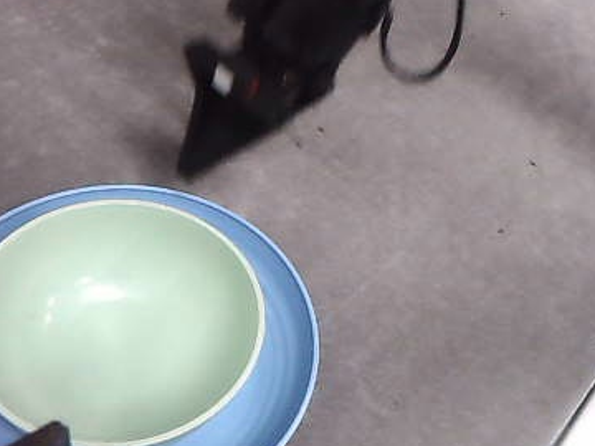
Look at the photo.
Looking at this wrist camera image, in which direction, left or right, would the green bowl seen at [111, 319] have to be shifted to sit in line with the gripper?
Answer:
Right.
I need the blue plate seen at [265, 397] at the green bowl seen at [111, 319]. Do I move it left or right in the picture?
Answer:
Left.
Moving the green bowl seen at [111, 319] toward the blue plate seen at [265, 397]: up or down, as seen in the picture?
Answer:
Down.
